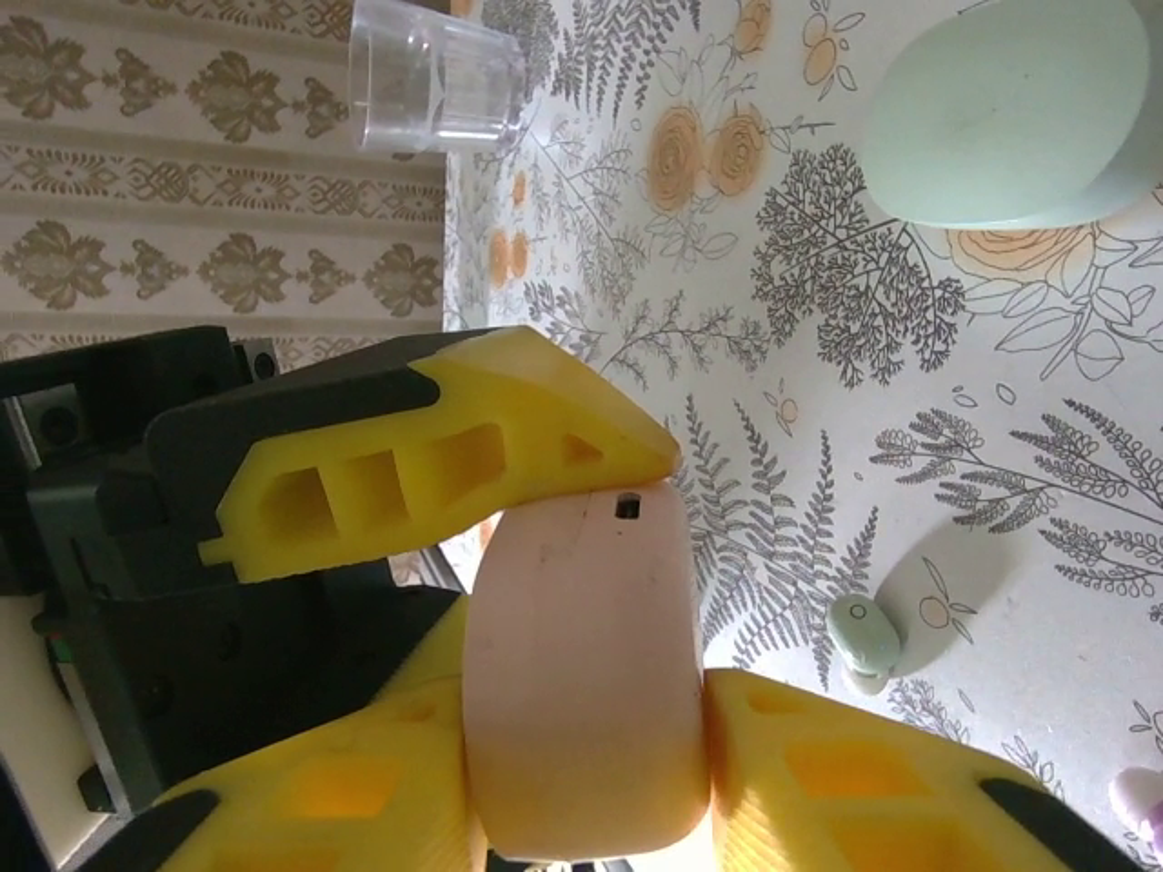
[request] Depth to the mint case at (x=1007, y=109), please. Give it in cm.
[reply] 12.8 centimetres
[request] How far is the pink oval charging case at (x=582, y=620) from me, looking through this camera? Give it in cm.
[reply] 8.0 centimetres
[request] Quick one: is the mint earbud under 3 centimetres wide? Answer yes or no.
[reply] yes
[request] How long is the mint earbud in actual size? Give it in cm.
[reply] 2.5 centimetres
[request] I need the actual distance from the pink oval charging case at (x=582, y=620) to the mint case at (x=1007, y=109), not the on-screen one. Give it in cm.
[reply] 12.1 centimetres
